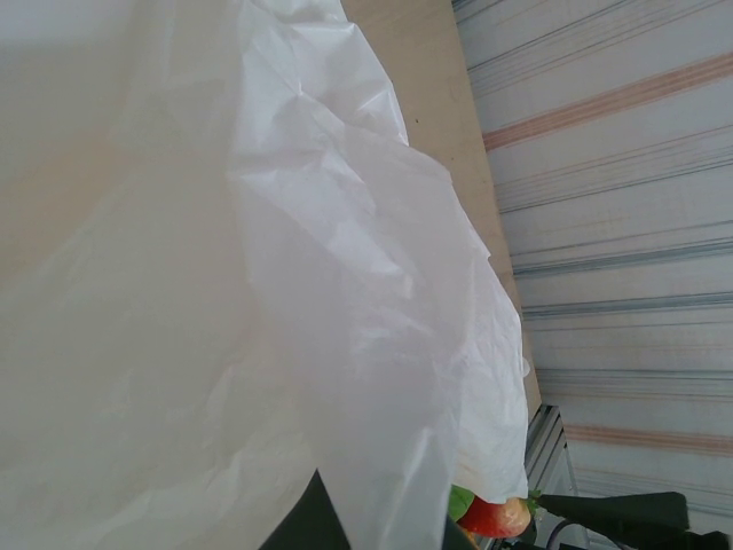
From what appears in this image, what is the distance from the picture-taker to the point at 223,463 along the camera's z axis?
0.279 meters

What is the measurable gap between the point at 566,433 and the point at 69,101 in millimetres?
852

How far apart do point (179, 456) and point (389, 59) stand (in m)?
0.439

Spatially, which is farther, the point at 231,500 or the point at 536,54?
the point at 536,54

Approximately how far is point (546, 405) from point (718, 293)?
0.324m

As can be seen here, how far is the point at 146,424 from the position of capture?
0.246 meters

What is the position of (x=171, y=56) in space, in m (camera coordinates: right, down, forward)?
(-0.118, -0.134, 0.274)

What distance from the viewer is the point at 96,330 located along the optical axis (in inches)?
9.11

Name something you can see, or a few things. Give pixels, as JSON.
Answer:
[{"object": "red fruit", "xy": [499, 517]}]

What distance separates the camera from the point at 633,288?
0.666 m

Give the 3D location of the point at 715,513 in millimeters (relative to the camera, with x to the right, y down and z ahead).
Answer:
(549, 375, 688)

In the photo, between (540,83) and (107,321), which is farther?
(540,83)

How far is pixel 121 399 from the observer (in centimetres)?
23.7

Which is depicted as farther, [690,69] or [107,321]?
[690,69]

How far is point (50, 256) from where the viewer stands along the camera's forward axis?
220 mm

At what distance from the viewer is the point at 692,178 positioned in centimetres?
58.9

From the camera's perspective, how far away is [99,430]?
227 mm

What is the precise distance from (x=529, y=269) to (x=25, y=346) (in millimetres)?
698
